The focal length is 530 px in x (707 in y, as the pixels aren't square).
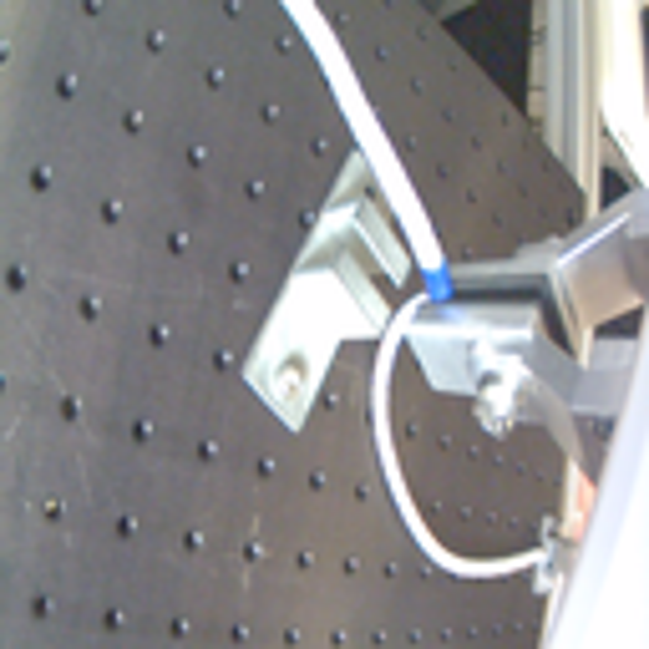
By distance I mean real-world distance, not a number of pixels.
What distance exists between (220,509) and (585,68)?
403 millimetres

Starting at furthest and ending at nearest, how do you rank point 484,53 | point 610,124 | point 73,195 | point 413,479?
point 484,53, point 610,124, point 413,479, point 73,195

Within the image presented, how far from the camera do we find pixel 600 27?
433 mm

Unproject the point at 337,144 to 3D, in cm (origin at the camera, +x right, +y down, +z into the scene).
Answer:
(0.7, -5.5, 21.3)

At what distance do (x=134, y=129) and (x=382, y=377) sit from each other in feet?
0.390

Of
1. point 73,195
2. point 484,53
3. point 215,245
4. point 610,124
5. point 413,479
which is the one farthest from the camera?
point 484,53

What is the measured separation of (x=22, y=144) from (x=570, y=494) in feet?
1.143

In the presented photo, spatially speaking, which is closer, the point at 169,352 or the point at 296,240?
the point at 169,352

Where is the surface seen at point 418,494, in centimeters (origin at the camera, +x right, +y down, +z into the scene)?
(4.5, 5.8, 23.6)

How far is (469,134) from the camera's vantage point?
0.266 meters

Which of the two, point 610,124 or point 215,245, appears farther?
point 610,124

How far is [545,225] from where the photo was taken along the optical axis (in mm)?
311

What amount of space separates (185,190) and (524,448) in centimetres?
22.1

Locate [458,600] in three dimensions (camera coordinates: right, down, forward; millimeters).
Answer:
(71, 107, 253)

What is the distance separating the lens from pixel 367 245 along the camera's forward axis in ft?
0.657

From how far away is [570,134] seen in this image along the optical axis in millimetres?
393

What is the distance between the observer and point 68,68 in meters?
0.149

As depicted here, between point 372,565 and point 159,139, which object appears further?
point 372,565

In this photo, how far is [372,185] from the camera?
0.719 feet

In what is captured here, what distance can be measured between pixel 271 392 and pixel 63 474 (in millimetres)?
75

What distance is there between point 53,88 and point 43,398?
7.1 cm

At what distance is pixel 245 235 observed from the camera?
187mm

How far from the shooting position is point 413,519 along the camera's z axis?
0.757 ft
